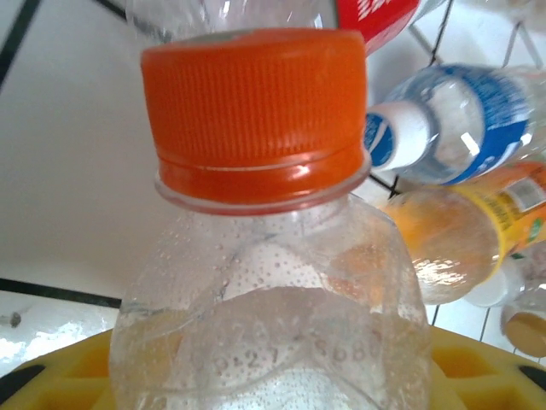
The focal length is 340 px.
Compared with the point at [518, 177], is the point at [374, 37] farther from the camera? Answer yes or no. no
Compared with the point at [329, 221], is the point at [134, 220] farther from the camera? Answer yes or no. yes
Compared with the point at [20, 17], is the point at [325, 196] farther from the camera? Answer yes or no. no
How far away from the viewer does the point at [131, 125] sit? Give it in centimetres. That's 12.4 centimeters.
